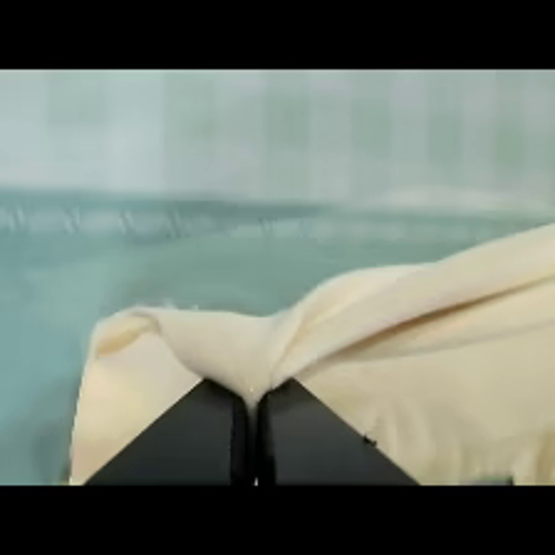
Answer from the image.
- which farther point column 137, row 137 vs point column 360, row 147: point column 360, row 147
- point column 78, row 303 distance from lens (mm): 397
- range to point column 415, row 211 (mm): 511
- point column 50, row 380 distance to camera (mm): 386
- point column 95, row 286 z distance from camera (mm): 402
- point column 50, row 380 distance from point column 370, row 199 (mm): 284
